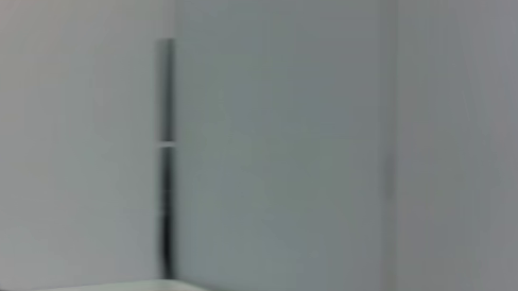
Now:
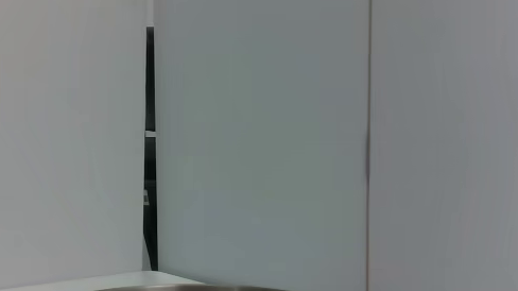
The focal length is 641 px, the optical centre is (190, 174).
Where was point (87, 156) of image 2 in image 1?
[106, 163]
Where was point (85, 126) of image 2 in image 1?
[105, 134]
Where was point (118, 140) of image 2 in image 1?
[137, 148]
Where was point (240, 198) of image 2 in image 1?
[258, 208]
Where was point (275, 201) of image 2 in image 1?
[294, 212]
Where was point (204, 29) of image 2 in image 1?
[226, 40]
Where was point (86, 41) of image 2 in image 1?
[109, 50]
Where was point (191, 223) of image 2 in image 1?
[208, 232]
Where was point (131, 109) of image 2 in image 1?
[150, 118]
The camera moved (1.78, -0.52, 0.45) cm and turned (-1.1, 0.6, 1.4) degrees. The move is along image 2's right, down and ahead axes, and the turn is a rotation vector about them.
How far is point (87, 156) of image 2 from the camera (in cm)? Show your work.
In image 1: (106, 163)
Lens distortion: small
Corrected for the turn = (106, 163) rotated by (1.1, -0.6, -1.4) degrees = (99, 153)
Disparity in x = 99 − 87 = 12 px
Pixels from centre = 99 − 190 = -91 px
Depth = (focal length × move right − pixels from centre × move ahead) ÷ disparity = (641 × 1.78 − (-91) × 0.45) ÷ 12 = (1140.98 − (-40.95)) ÷ 12 = 1181.93 ÷ 12 = 98.5 cm
